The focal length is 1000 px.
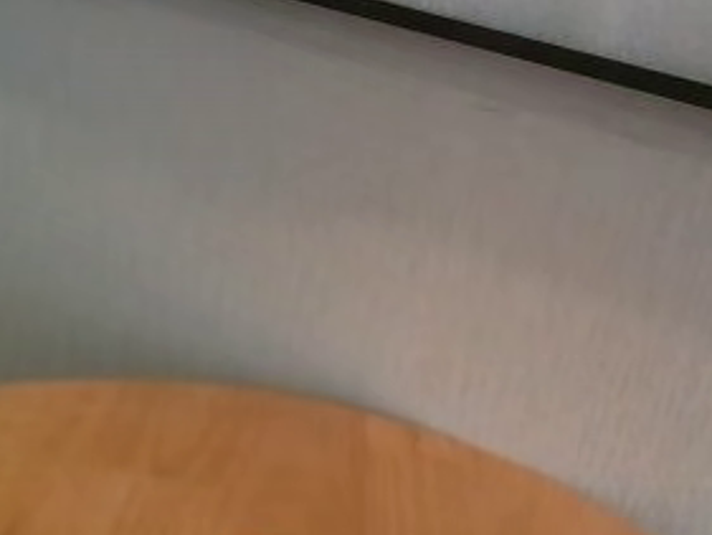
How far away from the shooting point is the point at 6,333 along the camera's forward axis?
0.799m

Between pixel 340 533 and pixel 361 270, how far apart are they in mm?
179

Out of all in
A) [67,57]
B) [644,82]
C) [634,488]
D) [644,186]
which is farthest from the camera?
[67,57]

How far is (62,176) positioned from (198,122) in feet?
0.433

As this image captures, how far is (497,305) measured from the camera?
58.6 cm

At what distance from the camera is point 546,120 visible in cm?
54.5

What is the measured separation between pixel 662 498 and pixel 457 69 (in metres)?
0.271

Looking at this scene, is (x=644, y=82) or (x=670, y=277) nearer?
(x=644, y=82)

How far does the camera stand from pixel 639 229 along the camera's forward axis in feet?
1.750

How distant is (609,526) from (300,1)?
34.4 centimetres

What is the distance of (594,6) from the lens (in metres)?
0.497

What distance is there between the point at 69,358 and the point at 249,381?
0.165m

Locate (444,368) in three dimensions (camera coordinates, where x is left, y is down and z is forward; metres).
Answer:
(-0.056, 0.063, 0.616)

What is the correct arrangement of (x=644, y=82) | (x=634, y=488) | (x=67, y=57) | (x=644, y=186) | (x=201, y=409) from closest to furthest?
1. (x=644, y=82)
2. (x=644, y=186)
3. (x=634, y=488)
4. (x=201, y=409)
5. (x=67, y=57)

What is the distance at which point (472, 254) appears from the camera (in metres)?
0.587

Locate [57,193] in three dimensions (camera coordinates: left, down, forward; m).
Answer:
(0.214, -0.052, 0.738)

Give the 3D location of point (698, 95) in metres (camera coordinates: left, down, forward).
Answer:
(-0.165, -0.083, 0.477)

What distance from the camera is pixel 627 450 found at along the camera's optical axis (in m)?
0.567

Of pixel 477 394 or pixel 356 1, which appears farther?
pixel 477 394

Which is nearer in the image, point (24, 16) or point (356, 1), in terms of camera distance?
point (356, 1)

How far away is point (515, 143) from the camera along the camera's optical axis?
0.556 meters

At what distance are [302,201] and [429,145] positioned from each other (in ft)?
0.319

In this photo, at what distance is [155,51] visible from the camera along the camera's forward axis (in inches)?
26.16
